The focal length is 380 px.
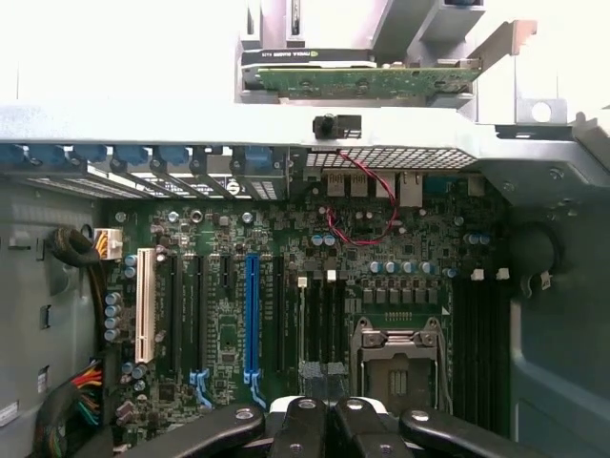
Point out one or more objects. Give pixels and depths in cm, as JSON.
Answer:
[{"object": "CPU socket", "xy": [396, 367], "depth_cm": 29.6}]

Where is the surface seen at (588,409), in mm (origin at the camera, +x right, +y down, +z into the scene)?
(171, 106, 223)

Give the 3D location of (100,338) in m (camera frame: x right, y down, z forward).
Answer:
(-0.162, 0.083, 0.296)

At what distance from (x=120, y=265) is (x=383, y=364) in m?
0.222

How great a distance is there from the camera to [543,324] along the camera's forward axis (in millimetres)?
267

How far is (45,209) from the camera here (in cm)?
23.2

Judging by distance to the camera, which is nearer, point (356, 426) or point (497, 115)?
point (356, 426)

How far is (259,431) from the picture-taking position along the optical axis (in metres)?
0.087

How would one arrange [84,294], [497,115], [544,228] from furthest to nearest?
[497,115] → [84,294] → [544,228]

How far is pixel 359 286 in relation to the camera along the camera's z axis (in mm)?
300

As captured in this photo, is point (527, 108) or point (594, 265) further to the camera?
point (594, 265)

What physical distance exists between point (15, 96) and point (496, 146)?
0.370 m

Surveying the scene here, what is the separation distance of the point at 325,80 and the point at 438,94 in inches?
3.71

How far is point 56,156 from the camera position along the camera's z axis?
7.15 inches

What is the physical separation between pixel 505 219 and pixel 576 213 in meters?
0.075

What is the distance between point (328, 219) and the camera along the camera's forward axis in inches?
11.82

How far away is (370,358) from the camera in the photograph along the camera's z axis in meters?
0.290

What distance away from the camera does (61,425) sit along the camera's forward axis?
234 mm
